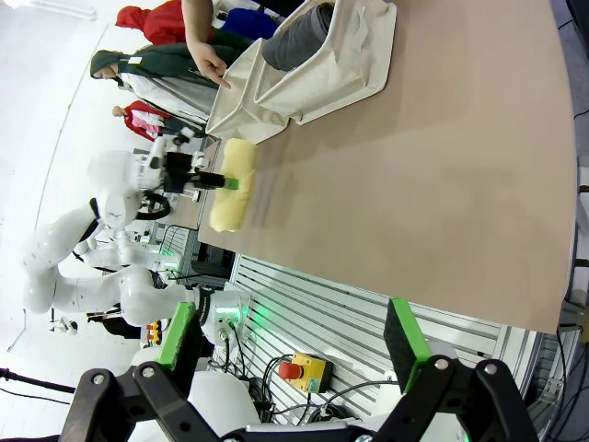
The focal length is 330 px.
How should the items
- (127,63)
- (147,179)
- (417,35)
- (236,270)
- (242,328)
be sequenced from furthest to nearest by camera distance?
(127,63), (236,270), (242,328), (147,179), (417,35)

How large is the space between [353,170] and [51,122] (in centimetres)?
490.5

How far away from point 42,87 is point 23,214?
185.9cm

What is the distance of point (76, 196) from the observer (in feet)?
12.764

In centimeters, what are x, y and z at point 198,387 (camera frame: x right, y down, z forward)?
(-10.1, 16.6, 31.3)

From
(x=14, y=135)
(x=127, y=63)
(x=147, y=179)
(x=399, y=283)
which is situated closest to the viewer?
(x=399, y=283)

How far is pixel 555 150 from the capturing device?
0.261 m

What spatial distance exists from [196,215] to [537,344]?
1.931m

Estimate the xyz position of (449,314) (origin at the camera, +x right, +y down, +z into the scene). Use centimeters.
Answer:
(23.0, 12.9, 45.2)

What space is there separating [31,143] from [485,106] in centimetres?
512.8

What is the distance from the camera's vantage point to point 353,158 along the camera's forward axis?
1.789 feet

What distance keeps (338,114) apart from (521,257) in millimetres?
441

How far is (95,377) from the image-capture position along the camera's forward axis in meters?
0.088

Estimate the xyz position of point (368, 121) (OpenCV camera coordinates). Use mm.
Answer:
(123, -178, 533)

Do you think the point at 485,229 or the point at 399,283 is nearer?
the point at 485,229

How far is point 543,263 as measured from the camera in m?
0.256

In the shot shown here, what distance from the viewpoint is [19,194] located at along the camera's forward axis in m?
3.454

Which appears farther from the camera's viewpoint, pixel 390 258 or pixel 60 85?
pixel 60 85

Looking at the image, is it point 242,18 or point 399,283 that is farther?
point 242,18

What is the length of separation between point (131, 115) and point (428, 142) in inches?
160.07

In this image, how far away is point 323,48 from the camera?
453mm

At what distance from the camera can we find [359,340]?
626 mm

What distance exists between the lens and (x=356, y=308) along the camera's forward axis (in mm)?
655
